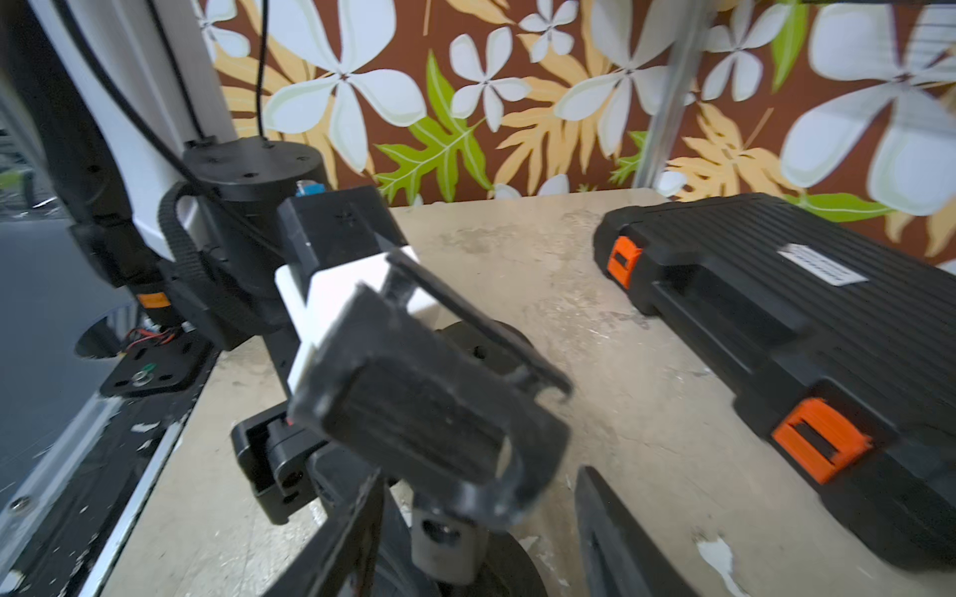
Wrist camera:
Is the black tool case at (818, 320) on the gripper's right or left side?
right

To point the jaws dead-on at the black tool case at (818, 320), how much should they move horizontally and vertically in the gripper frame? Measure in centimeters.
27.8 right and 4.9 down

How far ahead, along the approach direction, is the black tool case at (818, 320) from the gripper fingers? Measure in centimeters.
17.7

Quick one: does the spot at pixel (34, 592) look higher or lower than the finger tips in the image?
lower

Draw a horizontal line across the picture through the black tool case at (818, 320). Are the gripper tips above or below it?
below

